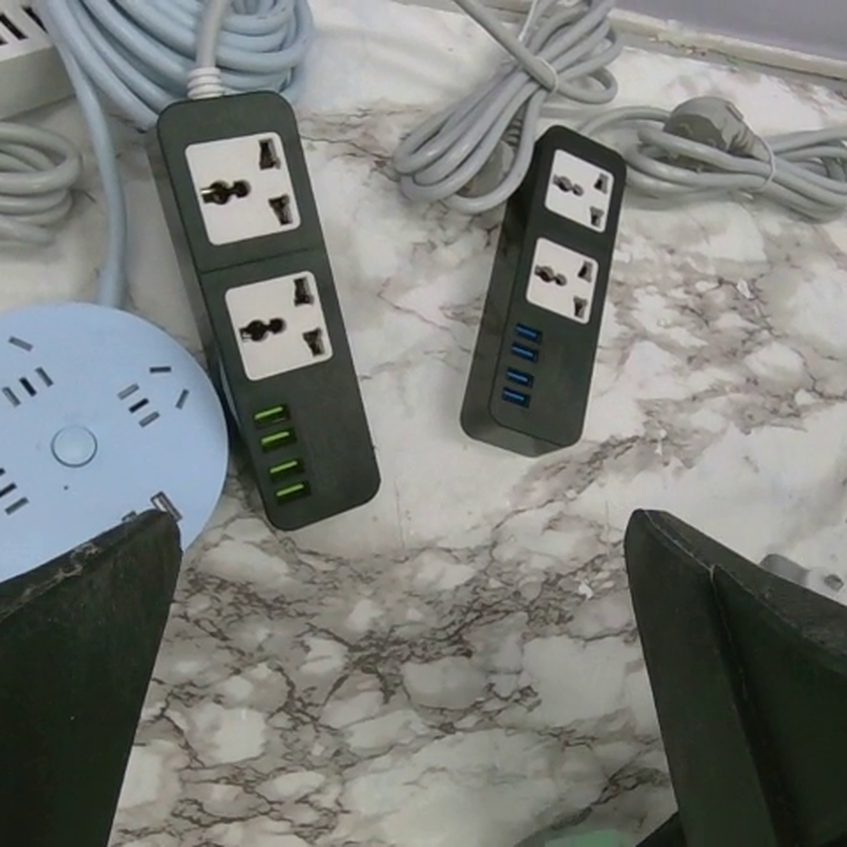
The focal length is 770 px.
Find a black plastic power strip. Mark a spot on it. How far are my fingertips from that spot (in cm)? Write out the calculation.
Where the fingertips would meet: at (405, 529), depth ~ 14.9 cm
Black plastic power strip: at (230, 157), depth ~ 26.4 cm
Forward = object depth - fingertip depth = 26.4 - 14.9 = 11.5 cm
Right of the fingertips ~ -6.7 cm
Down from the fingertips ~ -11.4 cm
Distance = sqrt(forward**2 + right**2 + down**2) = sqrt(11.5**2 + (-6.7)**2 + (-11.4)**2) = 17.5 cm
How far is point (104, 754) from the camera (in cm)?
11.4
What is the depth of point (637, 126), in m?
0.40
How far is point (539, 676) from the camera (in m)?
0.36
